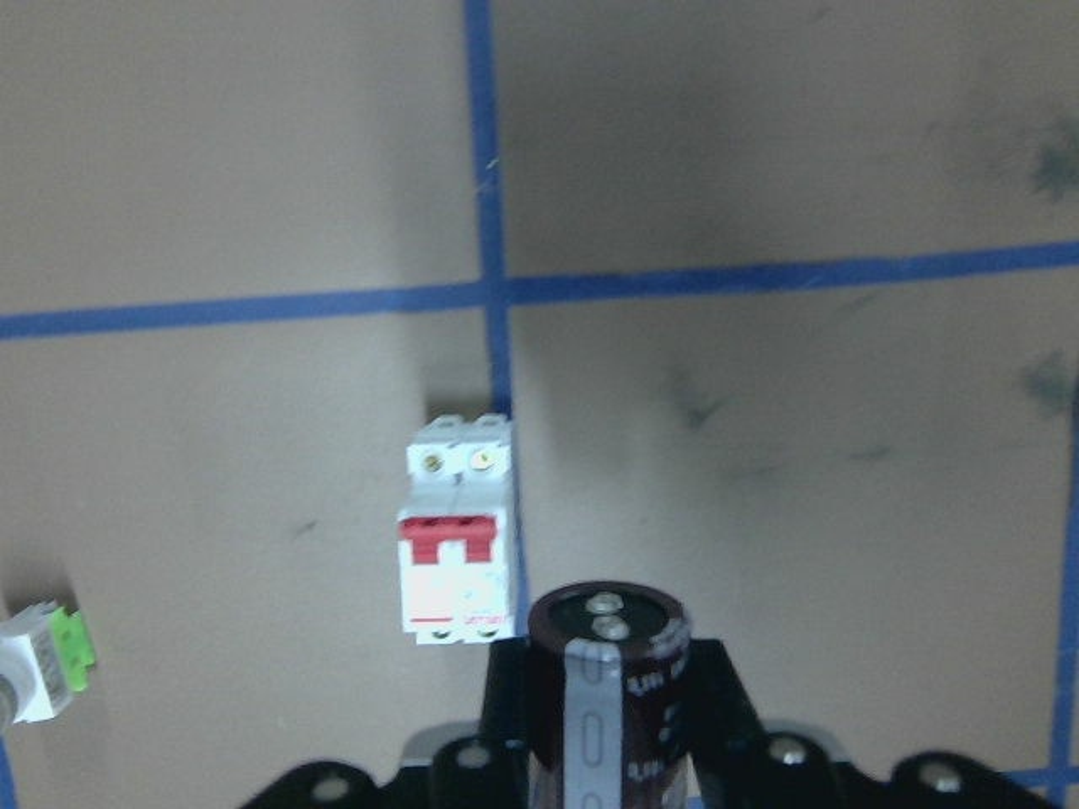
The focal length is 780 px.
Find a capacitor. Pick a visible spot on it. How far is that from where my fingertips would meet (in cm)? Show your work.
Where the fingertips would meet: at (604, 687), depth ≈ 16.0 cm
Capacitor: at (609, 641), depth ≈ 13.5 cm
Forward = object depth − fingertip depth = 13.5 − 16.0 = -2.5 cm
Right of the fingertips ≈ -0.1 cm
Down from the fingertips ≈ -1.7 cm
Total distance = √(forward² + right² + down²) = √((-2.5)² + (-0.1)² + (-1.7)²) = 3.0 cm
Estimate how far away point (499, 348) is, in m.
0.309
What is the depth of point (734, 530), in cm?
32.7
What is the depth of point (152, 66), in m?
0.287
